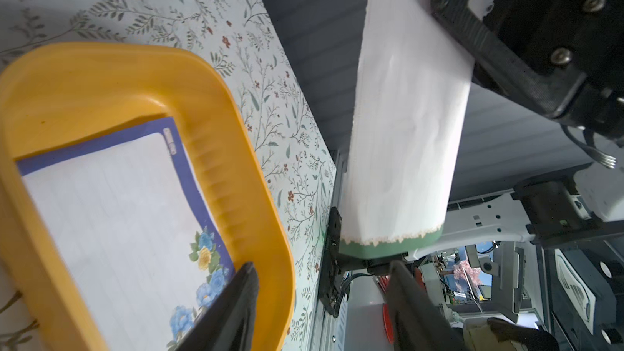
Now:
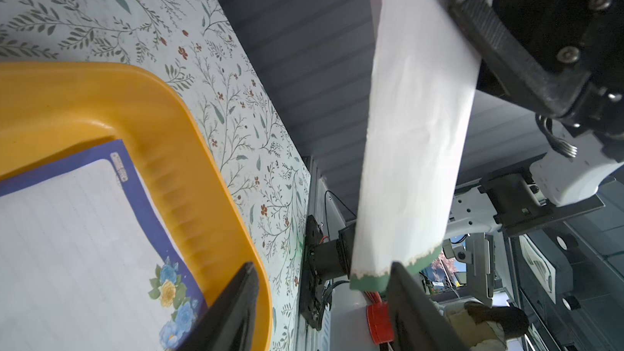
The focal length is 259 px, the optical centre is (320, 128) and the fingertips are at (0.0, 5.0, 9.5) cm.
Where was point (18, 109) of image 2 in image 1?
[96, 83]
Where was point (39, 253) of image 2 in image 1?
[107, 207]
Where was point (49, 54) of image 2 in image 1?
[118, 37]
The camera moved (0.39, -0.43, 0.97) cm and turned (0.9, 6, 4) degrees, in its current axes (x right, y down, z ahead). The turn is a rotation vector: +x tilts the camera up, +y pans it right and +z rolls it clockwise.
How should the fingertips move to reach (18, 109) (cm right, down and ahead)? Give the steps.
In image 1: (96, 83)
Lens distortion: small
With the camera's turn undone = (96, 83) rotated by (-0.9, -6, -4) degrees = (41, 101)
Parallax in x = 41 - 18 = 23 px
Pixels from centre = 41 - 320 = -279 px
Depth = (focal length * move right - pixels from centre * move ahead) / parallax = (259 * 0.39 - (-279) * 0.97) / 23 = (101.01 - (-270.63)) / 23 = 371.64 / 23 = 16.2 cm
Right of the camera = (x - centre x) * depth / focal length = (18 - 320) * 16.2 / 259 = -18.9 cm
Down from the camera = (y - centre y) * depth / focal length = (109 - 128) * 16.2 / 259 = -1.2 cm
From the fingertips = (right, down, depth) - fingertips = (-18.9, -1.2, 16.2) - (0.0, 5.0, 9.5) = (-18.9, -6.2, 6.7) cm
Would the fingertips close on that exact spot? no
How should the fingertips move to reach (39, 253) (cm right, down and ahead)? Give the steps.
In image 1: (107, 207)
Lens distortion: small
With the camera's turn undone = (107, 207) rotated by (-0.9, -6, -4) degrees = (63, 237)
Parallax in x = 63 - 39 = 24 px
Pixels from centre = 63 - 320 = -257 px
Depth = (focal length * move right - pixels from centre * move ahead) / parallax = (259 * 0.39 - (-257) * 0.97) / 24 = (101.01 - (-249.29)) / 24 = 350.3 / 24 = 14.6 cm
Right of the camera ~ -15.9 cm
Down from the camera ~ 6.6 cm
From the fingertips = (right, down, depth) - fingertips = (-15.9, 6.6, 14.6) - (0.0, 5.0, 9.5) = (-15.9, 1.6, 5.1) cm
Would the fingertips close on that exact spot? no
